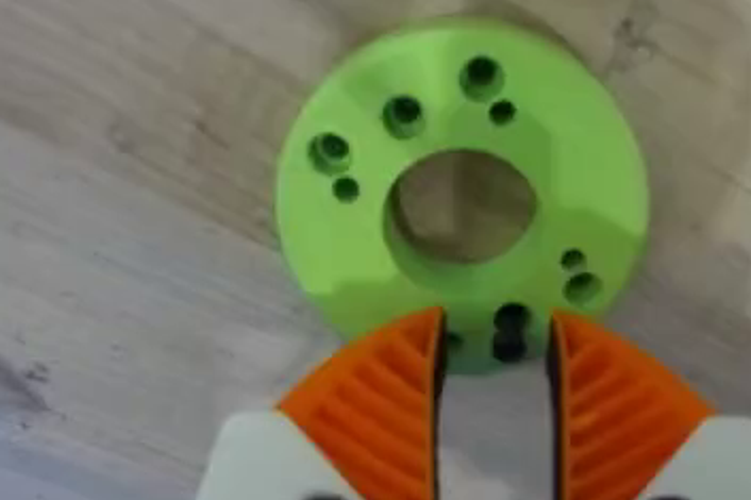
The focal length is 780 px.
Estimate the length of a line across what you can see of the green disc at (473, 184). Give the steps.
Real span ≈ 9.0 cm
Endpoints: (308, 293), (609, 96)
Apparent span = √((609 - 308)² + (293 - 96)²) = 360 px
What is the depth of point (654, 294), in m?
0.22
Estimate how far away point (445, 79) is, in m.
0.17
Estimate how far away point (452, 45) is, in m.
0.17
